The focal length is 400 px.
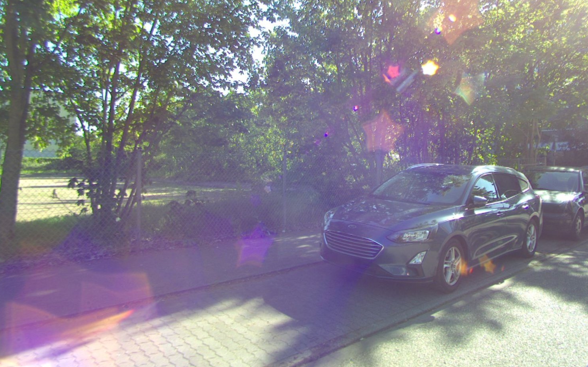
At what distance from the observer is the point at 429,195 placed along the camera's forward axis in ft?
17.6

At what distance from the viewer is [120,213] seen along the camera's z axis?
707 cm

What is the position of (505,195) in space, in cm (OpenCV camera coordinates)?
(316, 16, 594)

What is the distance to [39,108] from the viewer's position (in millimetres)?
7938

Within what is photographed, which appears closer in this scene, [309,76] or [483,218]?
[483,218]

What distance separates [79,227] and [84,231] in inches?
5.2

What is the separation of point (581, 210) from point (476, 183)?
409 centimetres

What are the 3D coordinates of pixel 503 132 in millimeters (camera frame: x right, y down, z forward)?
(9061, -2152, 17054)

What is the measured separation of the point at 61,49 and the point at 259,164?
25.8 metres

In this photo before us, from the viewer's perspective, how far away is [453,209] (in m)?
4.87

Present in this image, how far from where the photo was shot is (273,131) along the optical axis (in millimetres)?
29416

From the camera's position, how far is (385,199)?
554 centimetres

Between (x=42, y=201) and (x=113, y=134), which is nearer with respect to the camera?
(x=113, y=134)

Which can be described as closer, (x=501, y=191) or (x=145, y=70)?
(x=501, y=191)

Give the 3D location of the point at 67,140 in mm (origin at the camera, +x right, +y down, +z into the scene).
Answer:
(-5114, -953, 8876)

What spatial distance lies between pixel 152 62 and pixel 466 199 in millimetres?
5931

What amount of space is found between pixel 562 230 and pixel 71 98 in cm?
962

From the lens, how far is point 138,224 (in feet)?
20.5

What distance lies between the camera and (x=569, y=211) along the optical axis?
7.70 metres

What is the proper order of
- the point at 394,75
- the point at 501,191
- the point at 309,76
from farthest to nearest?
1. the point at 309,76
2. the point at 394,75
3. the point at 501,191

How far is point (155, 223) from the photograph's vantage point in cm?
708

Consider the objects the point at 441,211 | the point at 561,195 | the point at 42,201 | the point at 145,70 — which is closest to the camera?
the point at 441,211

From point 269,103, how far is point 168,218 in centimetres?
441
